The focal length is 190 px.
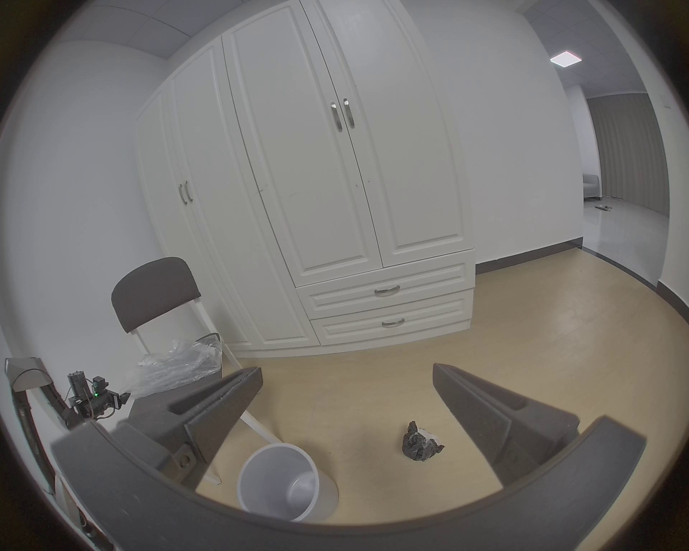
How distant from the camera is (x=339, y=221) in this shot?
698 millimetres

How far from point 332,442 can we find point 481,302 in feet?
3.59

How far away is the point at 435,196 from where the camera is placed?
24.42 inches

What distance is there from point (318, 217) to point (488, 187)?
120.7 cm

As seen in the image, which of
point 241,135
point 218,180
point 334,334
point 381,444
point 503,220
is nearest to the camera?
point 381,444

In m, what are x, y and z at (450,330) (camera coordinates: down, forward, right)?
(0.279, 0.860, 0.539)

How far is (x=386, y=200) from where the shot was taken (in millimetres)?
649

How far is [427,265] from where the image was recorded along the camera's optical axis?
726 millimetres

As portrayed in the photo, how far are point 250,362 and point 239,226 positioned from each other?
2.863ft

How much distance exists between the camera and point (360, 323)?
34.81 inches

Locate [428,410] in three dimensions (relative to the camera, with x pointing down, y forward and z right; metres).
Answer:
(0.501, 0.570, 0.311)

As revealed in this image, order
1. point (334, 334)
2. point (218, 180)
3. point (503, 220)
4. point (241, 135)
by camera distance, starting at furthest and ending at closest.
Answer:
1. point (503, 220)
2. point (334, 334)
3. point (218, 180)
4. point (241, 135)

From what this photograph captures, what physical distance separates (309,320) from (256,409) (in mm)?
534

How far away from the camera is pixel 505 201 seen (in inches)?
40.64

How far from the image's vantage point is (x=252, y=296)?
2.910 ft

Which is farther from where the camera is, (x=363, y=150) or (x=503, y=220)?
(x=503, y=220)

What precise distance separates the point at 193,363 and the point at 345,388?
62.9cm

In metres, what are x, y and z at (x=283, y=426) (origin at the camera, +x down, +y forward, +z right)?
(0.645, 0.642, -0.265)

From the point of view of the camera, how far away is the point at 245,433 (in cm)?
61.7

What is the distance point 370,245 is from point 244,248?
1.831ft

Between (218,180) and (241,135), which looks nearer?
(241,135)

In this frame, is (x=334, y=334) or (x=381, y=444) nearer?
(x=381, y=444)

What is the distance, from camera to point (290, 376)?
917 millimetres
